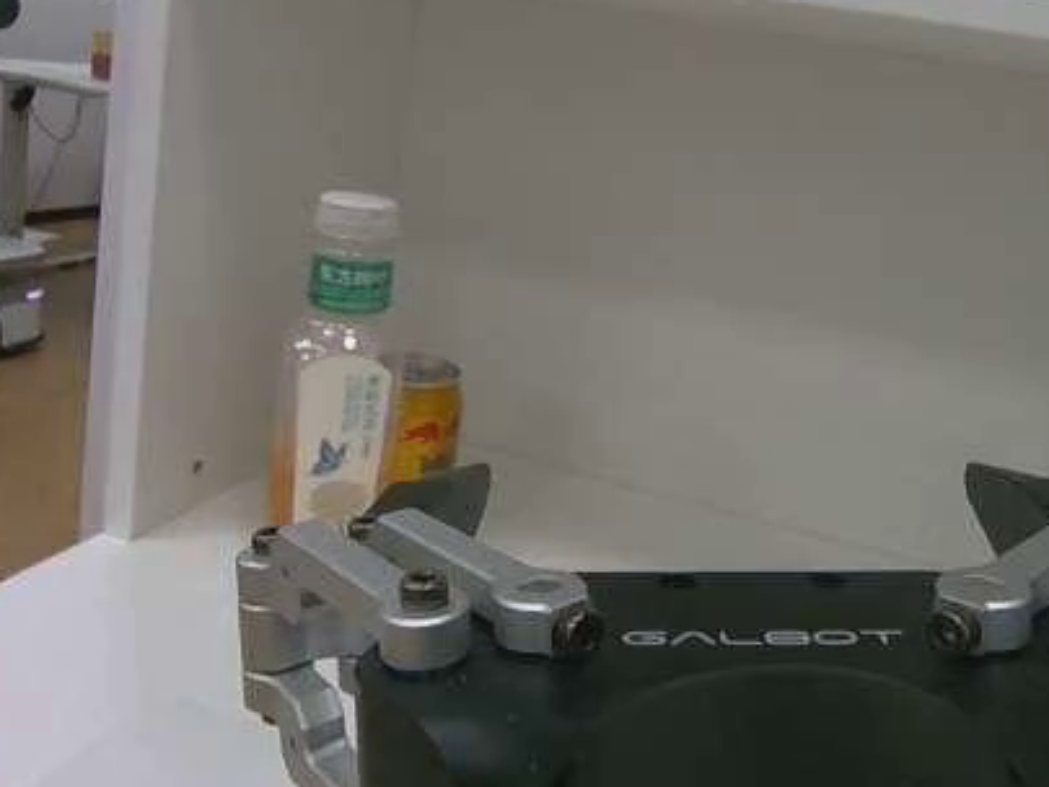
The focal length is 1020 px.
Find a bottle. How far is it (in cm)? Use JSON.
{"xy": [343, 353], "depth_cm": 50.8}
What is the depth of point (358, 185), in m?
0.690
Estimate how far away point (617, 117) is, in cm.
69.0
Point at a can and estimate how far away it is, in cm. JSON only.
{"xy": [423, 443], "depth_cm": 59.9}
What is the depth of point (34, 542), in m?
1.875
